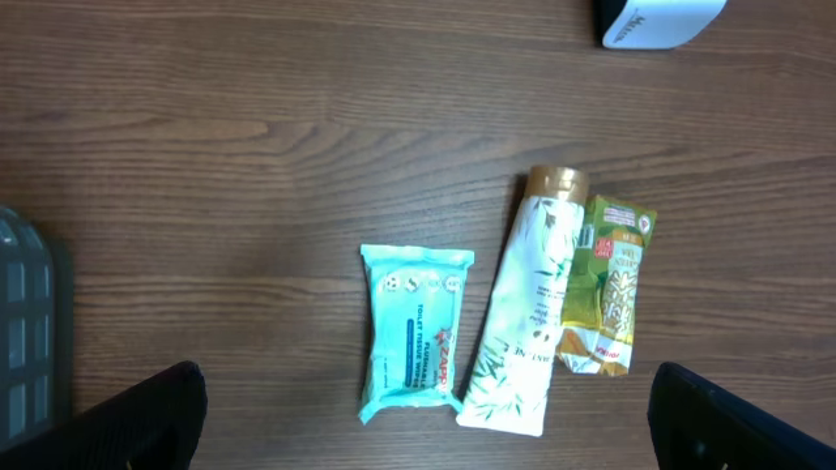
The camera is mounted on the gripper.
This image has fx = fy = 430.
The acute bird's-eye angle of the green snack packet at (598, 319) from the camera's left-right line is 78°.
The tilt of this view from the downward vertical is 10°.
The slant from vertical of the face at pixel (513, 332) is 51°.
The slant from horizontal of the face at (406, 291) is 2°.
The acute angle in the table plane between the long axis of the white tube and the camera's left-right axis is 82°.
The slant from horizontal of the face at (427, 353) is 27°.
